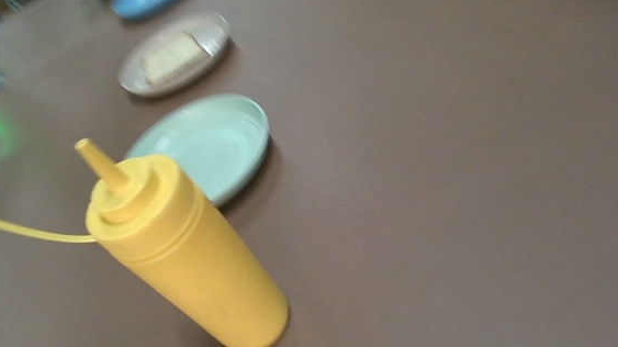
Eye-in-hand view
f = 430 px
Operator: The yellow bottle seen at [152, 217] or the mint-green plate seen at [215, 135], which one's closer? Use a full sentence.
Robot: Of the mint-green plate seen at [215, 135] and the yellow bottle seen at [152, 217], the camera is closer to the yellow bottle.
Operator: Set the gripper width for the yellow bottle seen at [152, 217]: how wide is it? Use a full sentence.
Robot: The physical width of the yellow bottle seen at [152, 217] comes out to 58 mm.
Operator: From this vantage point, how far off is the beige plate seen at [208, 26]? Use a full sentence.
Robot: The estimated depth of the beige plate seen at [208, 26] from the camera is 725 mm.
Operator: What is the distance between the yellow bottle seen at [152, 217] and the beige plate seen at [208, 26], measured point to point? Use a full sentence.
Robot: distance from the yellow bottle seen at [152, 217] to the beige plate seen at [208, 26] is roughly 628 mm
